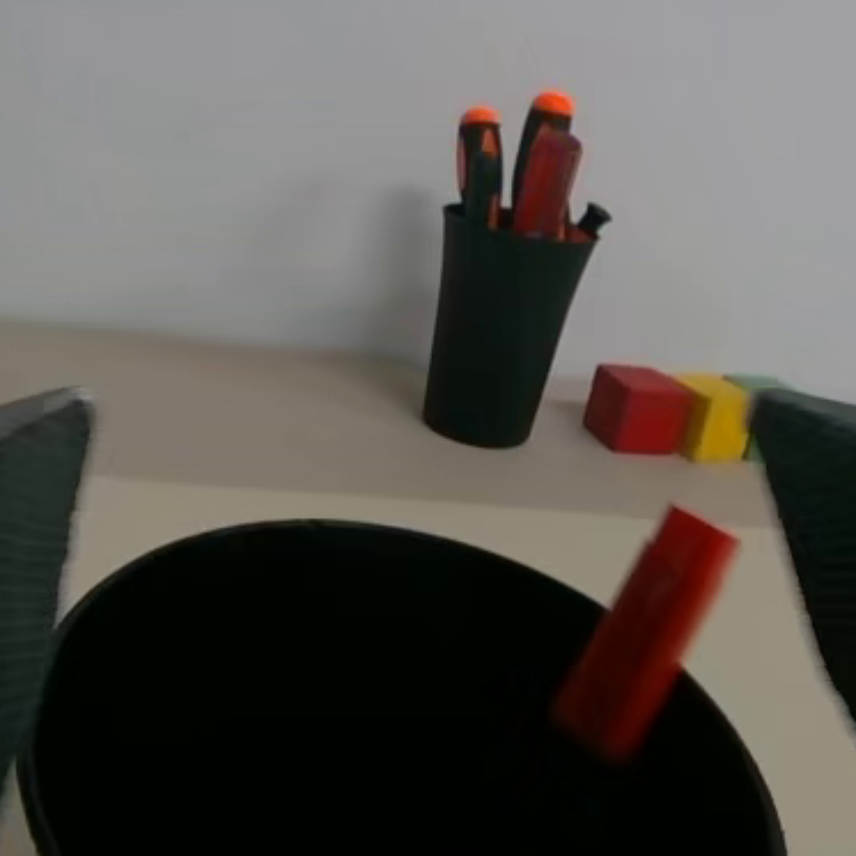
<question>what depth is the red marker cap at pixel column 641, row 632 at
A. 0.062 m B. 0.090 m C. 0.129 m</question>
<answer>C</answer>
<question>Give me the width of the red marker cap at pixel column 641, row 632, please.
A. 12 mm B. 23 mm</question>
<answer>A</answer>
